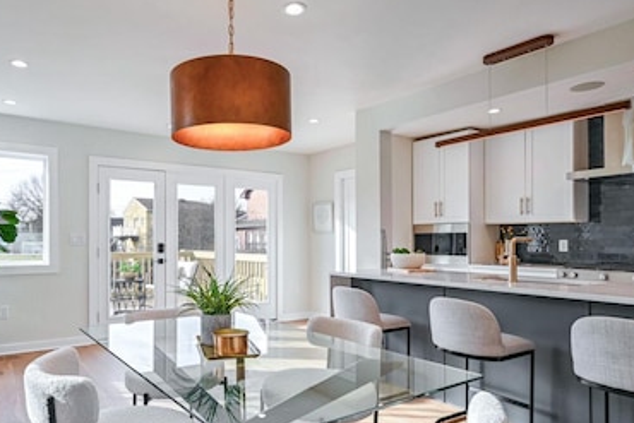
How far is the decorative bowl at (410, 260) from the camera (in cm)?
394.3
